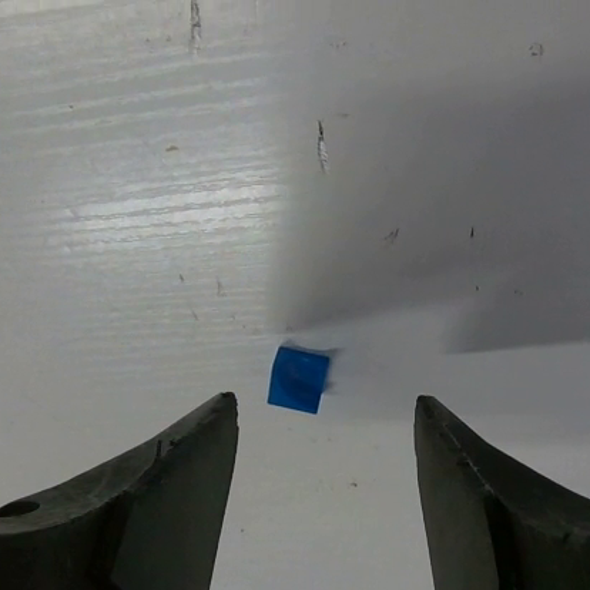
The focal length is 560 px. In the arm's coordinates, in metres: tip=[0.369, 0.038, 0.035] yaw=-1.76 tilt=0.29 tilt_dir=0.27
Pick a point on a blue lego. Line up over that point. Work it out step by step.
Blue lego: pixel (298, 379)
Spot straight below the gripper: (336, 356)
Offset right in the image ≈ -0.011 m
Offset up in the image ≈ -0.006 m
Image right, in the arm's axes = (cos(yaw), sin(yaw)) = (cos(-1.76), sin(-1.76)) = (-0.188, -0.982)
Image up, in the arm's axes = (-sin(yaw), cos(yaw)) = (0.982, -0.188)
Move = offset right × image right + offset up × image up = -0.011 × (-0.188, -0.982) + (-0.006) × (0.982, -0.188) = (-0.004, 0.012) m
Goal = tip + move = (0.369, 0.038) + (-0.004, 0.012) = (0.365, 0.050) m
Length of the move = √((-0.004)² + 0.012²) = 0.013 m
Lined up before moving (within 0.02 m)? 0.013 < 0.02, so yes
